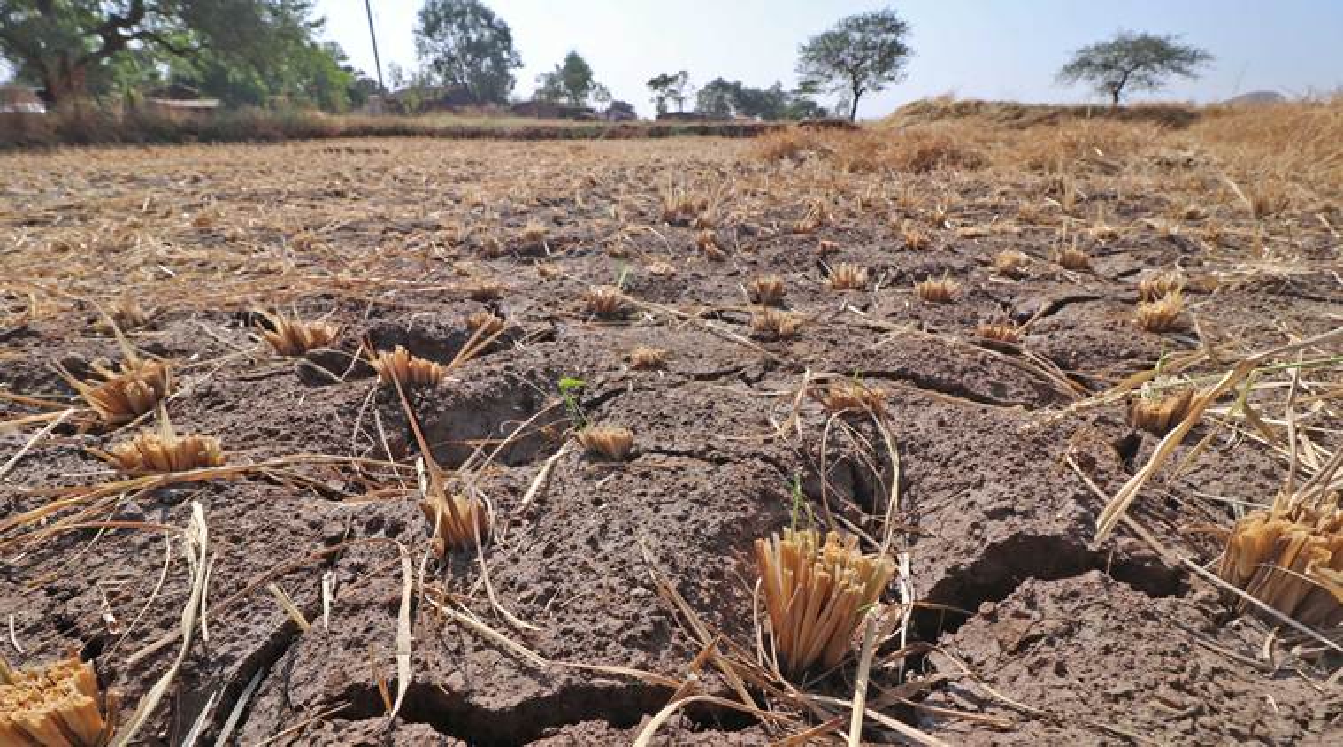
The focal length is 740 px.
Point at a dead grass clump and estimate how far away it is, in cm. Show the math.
Pixel: (816, 595)
Edge pixels: (800, 677), (832, 531)
Apparent size = √((832 - 800)² + (677 - 531)²) = 149 px
Physical size ≈ 10.0 cm
Depth = focal length × physical size / apparent size = 740 × 10.0 / 149 = 49.7 cm
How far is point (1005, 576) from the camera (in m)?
0.514
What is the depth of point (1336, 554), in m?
0.493
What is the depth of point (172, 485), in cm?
52.9
